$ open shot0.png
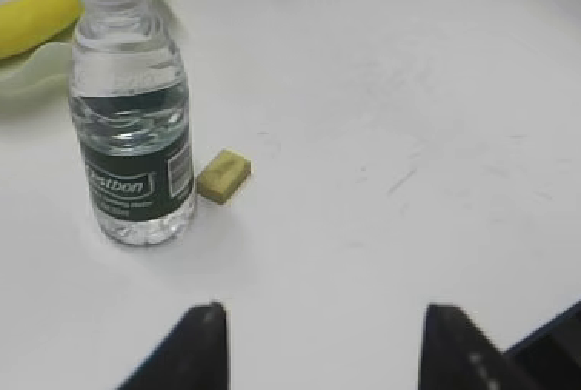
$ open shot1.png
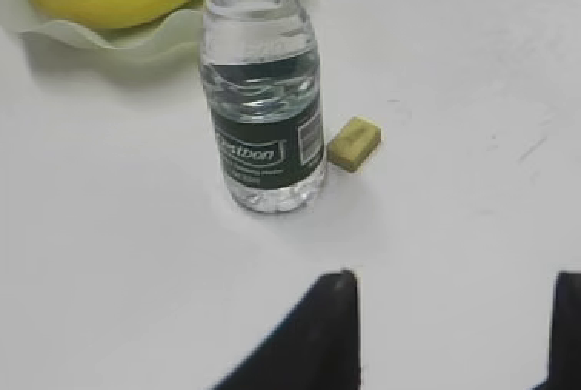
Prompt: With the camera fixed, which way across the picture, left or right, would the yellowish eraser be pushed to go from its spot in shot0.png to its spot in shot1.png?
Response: right

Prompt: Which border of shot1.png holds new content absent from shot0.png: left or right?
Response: left

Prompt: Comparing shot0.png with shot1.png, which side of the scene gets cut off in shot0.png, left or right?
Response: left

